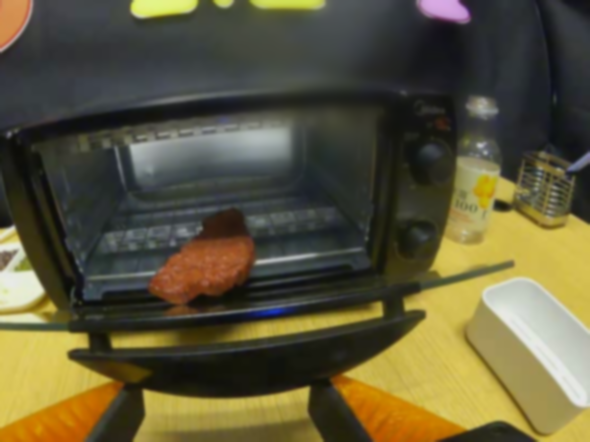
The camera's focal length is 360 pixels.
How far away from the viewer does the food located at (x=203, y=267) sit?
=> ~0.227 meters
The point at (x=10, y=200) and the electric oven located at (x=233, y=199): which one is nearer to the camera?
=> the point at (x=10, y=200)
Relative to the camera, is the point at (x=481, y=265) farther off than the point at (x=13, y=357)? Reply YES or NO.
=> YES
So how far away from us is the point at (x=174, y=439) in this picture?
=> ~0.159 meters
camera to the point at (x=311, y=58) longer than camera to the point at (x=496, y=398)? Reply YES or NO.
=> YES
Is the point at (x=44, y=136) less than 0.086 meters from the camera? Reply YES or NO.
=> NO
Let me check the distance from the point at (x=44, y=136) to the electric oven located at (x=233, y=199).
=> ~0.225 meters
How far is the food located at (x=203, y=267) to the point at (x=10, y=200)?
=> ~0.149 meters
